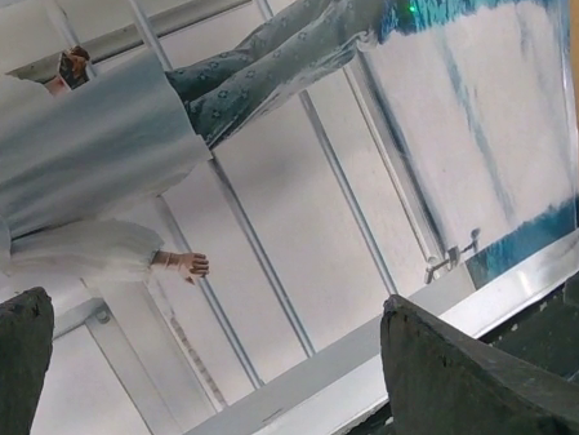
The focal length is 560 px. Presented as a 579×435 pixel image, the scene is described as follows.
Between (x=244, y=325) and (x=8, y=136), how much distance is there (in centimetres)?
10.8

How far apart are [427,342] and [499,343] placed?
0.201 meters

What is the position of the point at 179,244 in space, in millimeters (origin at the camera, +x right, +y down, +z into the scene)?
(-37, 9, 183)

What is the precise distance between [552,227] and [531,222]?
0.057 ft

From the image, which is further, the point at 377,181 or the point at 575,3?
the point at 575,3

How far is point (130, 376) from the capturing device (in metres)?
0.191

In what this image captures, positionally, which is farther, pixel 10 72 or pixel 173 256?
pixel 173 256

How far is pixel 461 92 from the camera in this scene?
0.224 meters

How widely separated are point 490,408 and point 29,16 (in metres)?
0.139

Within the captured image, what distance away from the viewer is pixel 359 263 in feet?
0.740

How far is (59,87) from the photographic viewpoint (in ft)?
0.483

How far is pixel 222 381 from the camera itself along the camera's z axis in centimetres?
21.2

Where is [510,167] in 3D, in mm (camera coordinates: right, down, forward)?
(95, -22, 251)

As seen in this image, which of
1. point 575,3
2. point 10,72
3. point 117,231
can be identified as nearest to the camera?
point 10,72

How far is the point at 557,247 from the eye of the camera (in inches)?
11.32

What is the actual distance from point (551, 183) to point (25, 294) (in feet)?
0.770

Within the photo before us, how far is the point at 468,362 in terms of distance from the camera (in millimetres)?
98

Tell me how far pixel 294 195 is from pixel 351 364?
0.088m

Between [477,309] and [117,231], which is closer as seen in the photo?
[117,231]

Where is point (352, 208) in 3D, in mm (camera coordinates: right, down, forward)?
(23, -3, 214)

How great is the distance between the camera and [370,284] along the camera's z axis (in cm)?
23.2

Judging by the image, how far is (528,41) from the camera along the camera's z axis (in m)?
0.234

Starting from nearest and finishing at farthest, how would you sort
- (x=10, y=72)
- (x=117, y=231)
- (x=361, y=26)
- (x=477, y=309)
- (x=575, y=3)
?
(x=10, y=72) → (x=117, y=231) → (x=361, y=26) → (x=575, y=3) → (x=477, y=309)
